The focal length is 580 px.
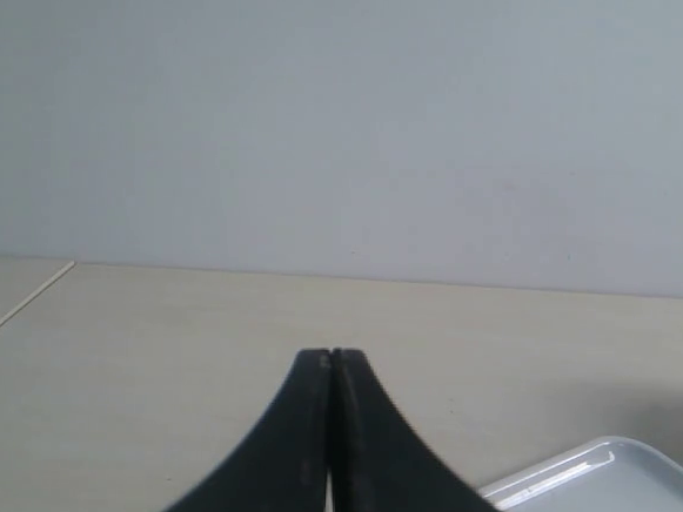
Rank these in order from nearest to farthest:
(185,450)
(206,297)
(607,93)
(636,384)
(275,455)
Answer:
(275,455) < (185,450) < (636,384) < (607,93) < (206,297)

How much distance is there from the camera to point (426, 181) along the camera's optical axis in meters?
0.626

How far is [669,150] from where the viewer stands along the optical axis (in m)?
0.597

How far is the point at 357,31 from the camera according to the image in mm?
555

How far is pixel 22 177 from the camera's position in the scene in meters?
0.651

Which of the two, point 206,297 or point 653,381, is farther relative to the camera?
point 206,297

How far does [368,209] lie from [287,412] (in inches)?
22.16

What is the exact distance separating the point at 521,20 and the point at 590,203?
21.0 cm

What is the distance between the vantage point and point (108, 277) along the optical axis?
675 mm

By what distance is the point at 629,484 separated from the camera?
0.411 metres

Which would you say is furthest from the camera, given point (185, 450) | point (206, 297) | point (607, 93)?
point (206, 297)

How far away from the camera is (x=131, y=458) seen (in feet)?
1.355

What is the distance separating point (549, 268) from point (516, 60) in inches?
9.44

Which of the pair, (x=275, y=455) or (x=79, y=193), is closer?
(x=275, y=455)

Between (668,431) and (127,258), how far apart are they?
1.891 ft

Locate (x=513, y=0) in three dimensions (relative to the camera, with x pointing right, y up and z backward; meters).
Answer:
(0.158, 0.237, -0.535)

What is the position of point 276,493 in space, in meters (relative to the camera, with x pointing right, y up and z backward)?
(-0.008, -0.028, -0.069)

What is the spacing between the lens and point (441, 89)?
1.898ft

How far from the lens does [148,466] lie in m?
0.405

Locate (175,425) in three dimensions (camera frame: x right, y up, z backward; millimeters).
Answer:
(-126, -129, -446)

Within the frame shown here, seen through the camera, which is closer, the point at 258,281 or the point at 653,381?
the point at 653,381

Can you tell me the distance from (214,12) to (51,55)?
0.585 feet

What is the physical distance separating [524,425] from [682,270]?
1.081 feet
